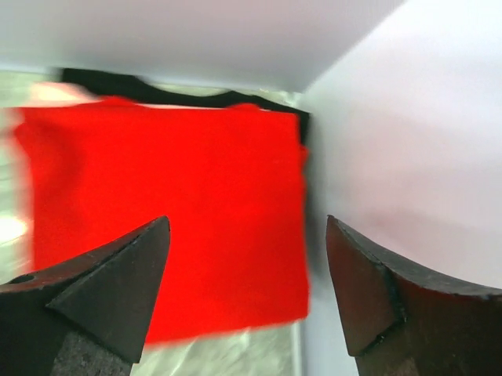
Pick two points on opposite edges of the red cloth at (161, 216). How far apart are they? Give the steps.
True size ≈ 23.6 cm
Opposite edges: (33, 231), (302, 200)
Size in pixels = √((302 − 33)² + (231 − 200)²) = 271 px
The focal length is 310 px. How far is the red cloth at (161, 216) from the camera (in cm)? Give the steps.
Distance = focal length × true size ÷ size in pixels = 310 × 23.6 ÷ 271 = 27.0 cm
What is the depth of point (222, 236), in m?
0.29
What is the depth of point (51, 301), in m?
0.07
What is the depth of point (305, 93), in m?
0.40
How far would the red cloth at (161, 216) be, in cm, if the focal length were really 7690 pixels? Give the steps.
Distance = focal length × true size ÷ size in pixels = 7690 × 23.6 ÷ 271 = 669.7 cm
